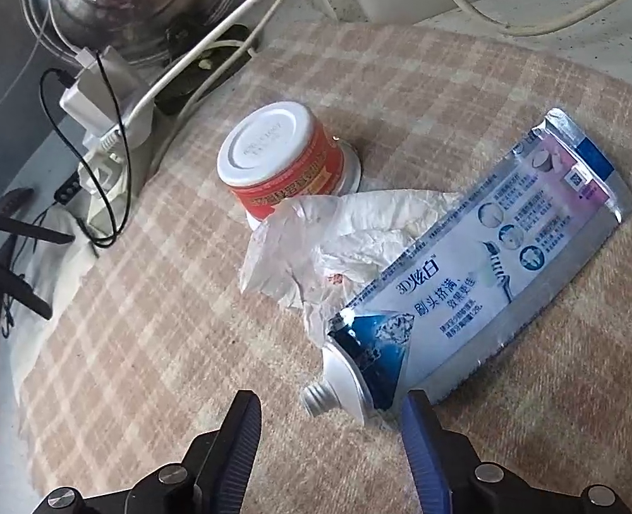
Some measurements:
Q1. Let me know the depth of the point at x=395, y=74. Measure in meters.
A1. The camera is 0.231 metres from the point at x=395, y=74.

Q2. Which has more distance from the camera: the point at x=204, y=497 or the point at x=273, y=479?
A2. It would be the point at x=273, y=479.

Q3. Give me the depth of the point at x=279, y=205. Measure in meters.
A3. Depth: 0.183 metres.

Q4. What is the true 3D distance from the point at x=204, y=497 to the point at x=273, y=479, in meters?
A4. Approximately 0.097 metres.

Q5. Which sits further from the lens, the point at x=308, y=490 or the point at x=273, y=266?
A5. The point at x=273, y=266 is deeper.

Q6. At what distance from the camera does the point at x=471, y=449 appear, in meters?
A6. It's 0.080 metres away.

Q7. Work out how far the point at x=395, y=74 is from the point at x=273, y=266. Measure in meters.
A7. Roughly 0.149 metres in a straight line.

Q8. Distance between the point at x=308, y=490 and the point at x=471, y=449 please
Measure in meters.
A8. That's roughly 0.087 metres.

